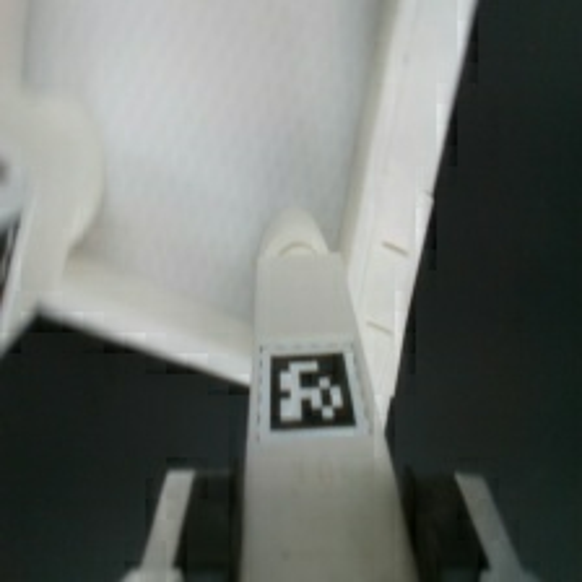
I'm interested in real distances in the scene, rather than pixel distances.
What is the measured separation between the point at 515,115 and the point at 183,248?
15.8cm

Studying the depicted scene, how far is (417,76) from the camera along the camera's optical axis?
15.9 centimetres

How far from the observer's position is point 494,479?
22.3 cm

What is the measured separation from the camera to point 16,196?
112 mm

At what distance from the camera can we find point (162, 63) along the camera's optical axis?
175 mm

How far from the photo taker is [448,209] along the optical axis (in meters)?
0.197

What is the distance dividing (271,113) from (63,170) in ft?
0.271

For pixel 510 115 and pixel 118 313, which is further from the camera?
pixel 510 115

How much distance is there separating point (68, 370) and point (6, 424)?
35 mm

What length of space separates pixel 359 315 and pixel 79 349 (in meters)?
0.131

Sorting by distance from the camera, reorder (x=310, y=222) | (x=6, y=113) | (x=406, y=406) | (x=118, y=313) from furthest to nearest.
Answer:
(x=406, y=406) > (x=310, y=222) > (x=118, y=313) > (x=6, y=113)

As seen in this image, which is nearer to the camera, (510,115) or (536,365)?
(510,115)

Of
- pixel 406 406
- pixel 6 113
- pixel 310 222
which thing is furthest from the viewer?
pixel 406 406

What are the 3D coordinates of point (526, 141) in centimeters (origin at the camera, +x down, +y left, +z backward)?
(-3.9, -10.9, -19.5)

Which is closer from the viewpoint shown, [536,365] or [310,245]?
[310,245]

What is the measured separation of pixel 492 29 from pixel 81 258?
191mm

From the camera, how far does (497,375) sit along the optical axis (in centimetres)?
21.3

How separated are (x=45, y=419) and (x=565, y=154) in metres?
0.259

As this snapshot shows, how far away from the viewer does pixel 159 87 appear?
177 mm

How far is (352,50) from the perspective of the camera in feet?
0.591

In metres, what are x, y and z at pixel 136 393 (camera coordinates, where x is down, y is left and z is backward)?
(0.029, 0.077, -0.199)

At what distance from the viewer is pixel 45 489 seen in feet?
0.665

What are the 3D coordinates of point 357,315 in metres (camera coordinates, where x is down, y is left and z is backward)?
(0.007, -0.026, -0.173)
